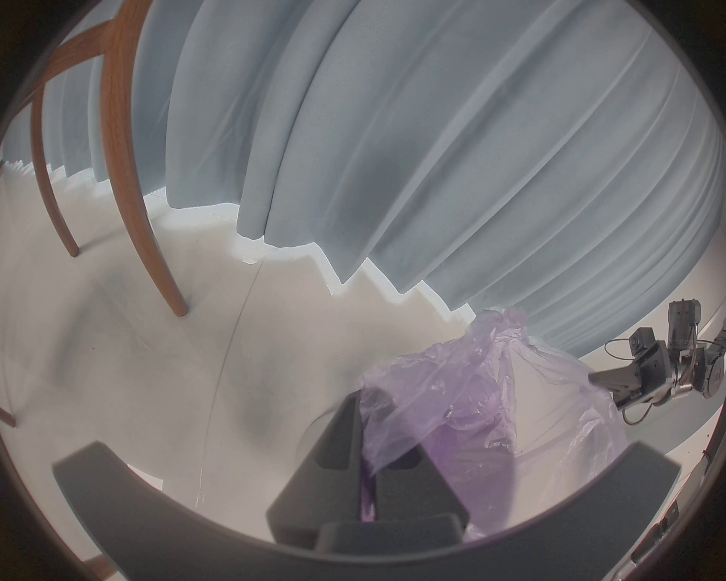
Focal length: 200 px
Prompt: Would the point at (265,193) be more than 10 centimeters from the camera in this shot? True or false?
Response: True.

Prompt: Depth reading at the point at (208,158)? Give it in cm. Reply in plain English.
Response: Estimated at 27.8 centimeters.

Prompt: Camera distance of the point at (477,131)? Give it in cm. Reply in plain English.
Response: Maybe 27.7 centimeters.

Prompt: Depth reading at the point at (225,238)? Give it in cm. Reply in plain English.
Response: Around 39.2 centimeters.

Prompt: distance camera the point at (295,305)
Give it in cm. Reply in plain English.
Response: It's roughly 40.2 centimeters from the lens.

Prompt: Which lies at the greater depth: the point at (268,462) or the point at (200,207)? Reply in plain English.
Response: I'd go with the point at (200,207).

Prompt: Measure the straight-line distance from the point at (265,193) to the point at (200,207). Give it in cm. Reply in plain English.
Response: Looks like 23.5 centimeters.

